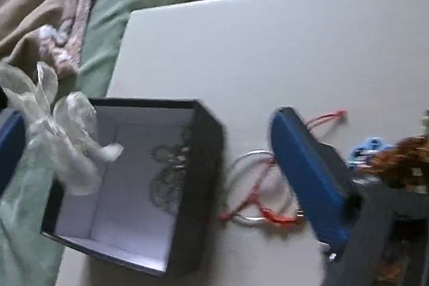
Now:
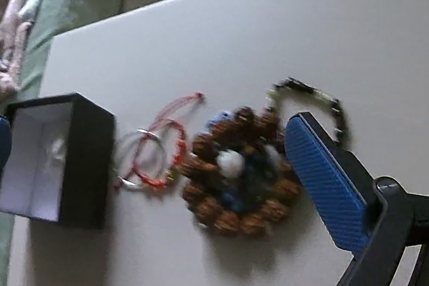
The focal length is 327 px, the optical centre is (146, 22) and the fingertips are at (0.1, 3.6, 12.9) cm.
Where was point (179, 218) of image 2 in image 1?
[306, 263]
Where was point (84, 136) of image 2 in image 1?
[200, 155]
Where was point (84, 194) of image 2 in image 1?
[192, 229]
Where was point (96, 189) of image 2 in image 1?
[202, 221]
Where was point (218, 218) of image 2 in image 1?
[379, 269]
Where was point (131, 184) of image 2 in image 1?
[248, 217]
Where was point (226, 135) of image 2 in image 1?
[393, 171]
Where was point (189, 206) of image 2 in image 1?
[325, 250]
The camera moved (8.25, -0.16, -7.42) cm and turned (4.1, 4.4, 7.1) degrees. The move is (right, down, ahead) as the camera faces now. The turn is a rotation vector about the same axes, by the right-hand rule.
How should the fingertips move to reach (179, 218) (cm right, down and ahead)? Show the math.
Match in image 1: (306, 263)
Lens distortion: too large to triangulate
Depth: about 21.7 cm
Right of the camera: about 2.5 cm
Down from the camera: about 14.9 cm
Offset = (right, down, depth) - fingertips = (2.5, 14.9, 21.7) - (0.1, 3.6, 12.9) = (2.4, 11.3, 8.8) cm
Is that point where the fingertips would close? no
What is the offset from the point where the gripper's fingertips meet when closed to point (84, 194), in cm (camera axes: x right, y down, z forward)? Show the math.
Match in image 1: (192, 229)
Lens distortion: too large to triangulate
Depth: about 23.7 cm
Right of the camera: about -5.1 cm
Down from the camera: about 14.0 cm
Offset = (right, down, depth) - fingertips = (-5.1, 14.0, 23.7) - (0.1, 3.6, 12.9) = (-5.2, 10.4, 10.8) cm
Is that point where the fingertips would close? no
